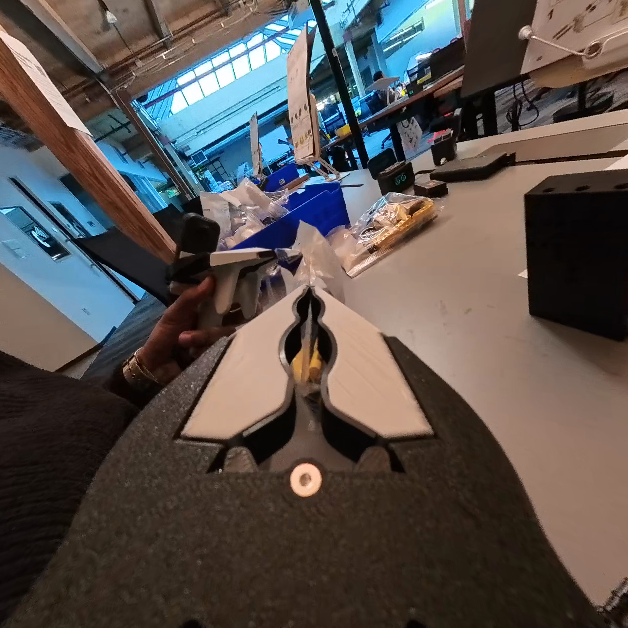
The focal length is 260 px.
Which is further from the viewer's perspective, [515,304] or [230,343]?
[515,304]

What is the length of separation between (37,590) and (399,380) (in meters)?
0.083

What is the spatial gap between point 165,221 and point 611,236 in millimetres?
2575

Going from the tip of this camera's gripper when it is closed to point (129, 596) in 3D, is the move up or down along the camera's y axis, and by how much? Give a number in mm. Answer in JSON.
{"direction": "down", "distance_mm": 56}

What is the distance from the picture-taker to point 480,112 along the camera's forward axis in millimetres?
2131

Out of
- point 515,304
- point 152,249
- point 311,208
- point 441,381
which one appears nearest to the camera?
point 441,381

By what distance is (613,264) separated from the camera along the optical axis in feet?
0.499

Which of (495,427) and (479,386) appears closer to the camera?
(495,427)

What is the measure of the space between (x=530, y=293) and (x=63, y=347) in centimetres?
473.3

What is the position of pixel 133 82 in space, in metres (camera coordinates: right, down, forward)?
(-3.227, -4.154, 4.722)

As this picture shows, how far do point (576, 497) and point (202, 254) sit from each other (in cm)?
30.1

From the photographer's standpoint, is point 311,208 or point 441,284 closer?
point 441,284

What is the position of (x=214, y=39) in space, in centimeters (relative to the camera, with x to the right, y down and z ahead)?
(-182.9, -503.1, 482.1)

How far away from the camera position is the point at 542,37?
0.876ft

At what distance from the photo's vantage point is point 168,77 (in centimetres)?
485.8

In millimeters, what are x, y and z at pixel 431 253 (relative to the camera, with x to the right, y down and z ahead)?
(161, -83, 362)

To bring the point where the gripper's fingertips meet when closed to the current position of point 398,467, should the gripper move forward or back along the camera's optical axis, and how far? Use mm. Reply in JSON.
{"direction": "back", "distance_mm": 93}

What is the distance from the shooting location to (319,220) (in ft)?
1.715

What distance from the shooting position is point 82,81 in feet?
14.508

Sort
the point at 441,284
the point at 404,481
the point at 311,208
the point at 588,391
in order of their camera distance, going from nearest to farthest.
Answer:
the point at 404,481 → the point at 588,391 → the point at 441,284 → the point at 311,208

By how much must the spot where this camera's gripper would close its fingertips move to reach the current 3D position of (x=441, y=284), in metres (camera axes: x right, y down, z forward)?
(0.147, -0.020, 0.151)

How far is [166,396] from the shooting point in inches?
2.92

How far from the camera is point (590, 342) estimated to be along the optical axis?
0.184 meters

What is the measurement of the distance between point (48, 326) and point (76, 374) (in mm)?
726

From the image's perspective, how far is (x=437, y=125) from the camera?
2582mm

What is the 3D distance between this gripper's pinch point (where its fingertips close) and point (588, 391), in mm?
181
